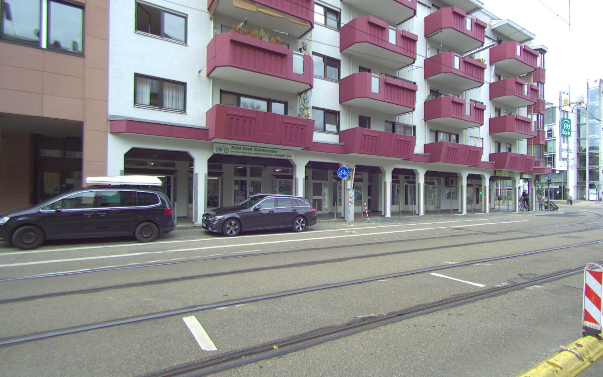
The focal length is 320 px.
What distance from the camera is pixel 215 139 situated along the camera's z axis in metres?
14.0

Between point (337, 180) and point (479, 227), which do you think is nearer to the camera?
point (479, 227)

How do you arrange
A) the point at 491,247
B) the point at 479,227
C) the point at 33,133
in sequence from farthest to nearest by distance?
the point at 33,133, the point at 479,227, the point at 491,247

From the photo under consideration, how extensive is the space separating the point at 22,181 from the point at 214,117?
28.8ft

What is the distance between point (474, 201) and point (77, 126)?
32751 mm

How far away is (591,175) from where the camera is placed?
68.1 meters

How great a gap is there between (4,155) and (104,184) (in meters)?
7.09

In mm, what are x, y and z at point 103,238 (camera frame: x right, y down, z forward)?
(-6198, 1505, 10132)

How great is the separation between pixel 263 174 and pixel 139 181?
9.75m

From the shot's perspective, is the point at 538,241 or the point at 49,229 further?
the point at 538,241

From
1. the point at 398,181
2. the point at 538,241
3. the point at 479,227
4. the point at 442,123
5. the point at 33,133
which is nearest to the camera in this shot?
the point at 538,241

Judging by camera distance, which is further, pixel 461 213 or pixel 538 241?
pixel 461 213

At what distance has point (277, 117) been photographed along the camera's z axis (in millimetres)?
14190

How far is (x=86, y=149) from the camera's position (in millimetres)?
11606

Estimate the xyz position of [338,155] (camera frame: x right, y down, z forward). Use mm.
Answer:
(2043, -1783, 17806)

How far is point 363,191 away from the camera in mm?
24184

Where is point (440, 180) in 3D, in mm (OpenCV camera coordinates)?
(12667, -715, 29265)

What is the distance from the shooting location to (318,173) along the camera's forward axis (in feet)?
74.1

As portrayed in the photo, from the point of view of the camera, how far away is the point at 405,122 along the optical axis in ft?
68.8

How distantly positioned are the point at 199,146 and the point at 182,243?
219 inches

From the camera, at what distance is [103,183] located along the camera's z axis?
11845 millimetres

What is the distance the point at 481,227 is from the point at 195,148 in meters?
12.6

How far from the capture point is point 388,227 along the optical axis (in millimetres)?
13793
